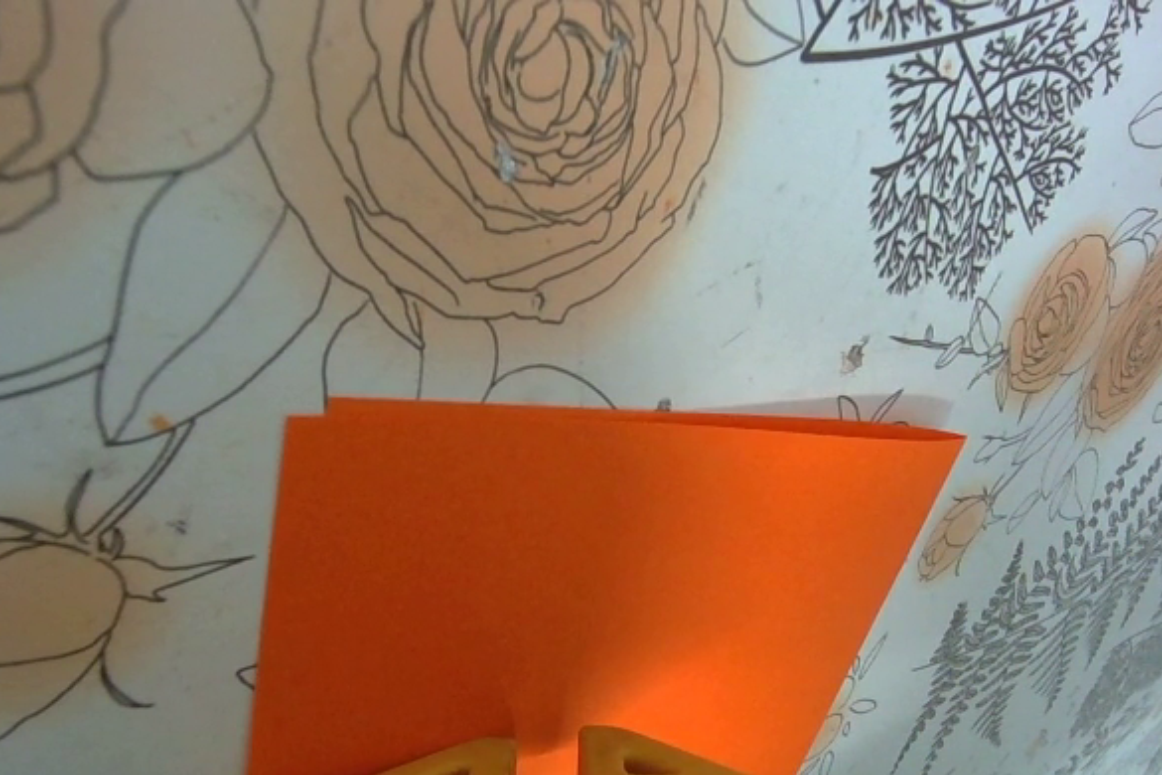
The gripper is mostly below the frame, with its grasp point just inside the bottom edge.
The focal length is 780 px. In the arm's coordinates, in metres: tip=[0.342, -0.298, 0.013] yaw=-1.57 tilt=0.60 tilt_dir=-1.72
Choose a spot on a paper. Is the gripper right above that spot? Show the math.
Paper: at (598, 577)
Where the gripper would land: (535, 756)
Error right in the image: about 0.008 m
Error up in the image: about 0.025 m
Image right, in the arm's axes = (cos(yaw), sin(yaw)) = (cos(-1.57), sin(-1.57)) = (0.001, -1.000)
Image up, in the arm's axes = (-sin(yaw), cos(yaw)) = (1.000, 0.001)
Move = error right * image right + error up * image up = 0.008 * (0.001, -1.000) + 0.025 * (1.000, 0.001) = (0.025, -0.008) m
Target = tip + move = (0.342, -0.298) + (0.025, -0.008) = (0.367, -0.306) m
Distance to move = sqrt(0.025^2 + (-0.008)^2) = 0.026 m
Lined up (within 0.02 m)? 0.026 >= 0.02, so no
